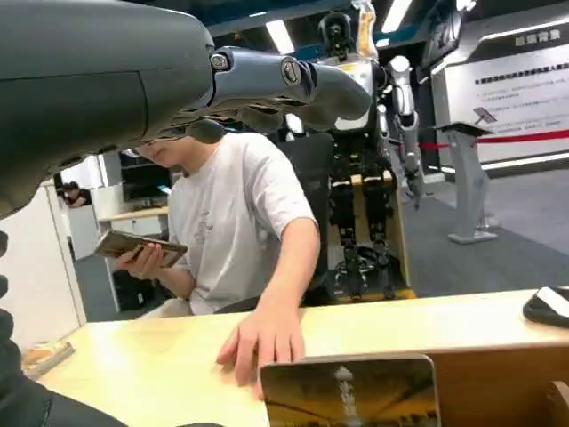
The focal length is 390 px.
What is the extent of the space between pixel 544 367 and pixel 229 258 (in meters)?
0.692

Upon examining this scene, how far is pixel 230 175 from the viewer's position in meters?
0.789

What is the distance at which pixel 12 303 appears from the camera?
49.8 cm

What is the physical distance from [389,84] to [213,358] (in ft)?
5.818

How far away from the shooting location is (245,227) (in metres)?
0.786

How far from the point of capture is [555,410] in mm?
131

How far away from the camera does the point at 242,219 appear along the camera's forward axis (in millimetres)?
784

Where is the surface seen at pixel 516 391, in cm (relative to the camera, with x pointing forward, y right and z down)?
(13.6, 7.9, 6.1)

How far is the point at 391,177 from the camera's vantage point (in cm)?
206.6

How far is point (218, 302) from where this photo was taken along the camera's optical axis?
818 mm

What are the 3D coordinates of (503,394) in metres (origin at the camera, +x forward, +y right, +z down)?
(0.136, 0.075, 0.063)

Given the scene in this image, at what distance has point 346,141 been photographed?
2.057 m

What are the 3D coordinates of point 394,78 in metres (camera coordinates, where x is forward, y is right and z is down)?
(1.910, 0.532, -0.656)

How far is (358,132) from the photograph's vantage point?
1972mm
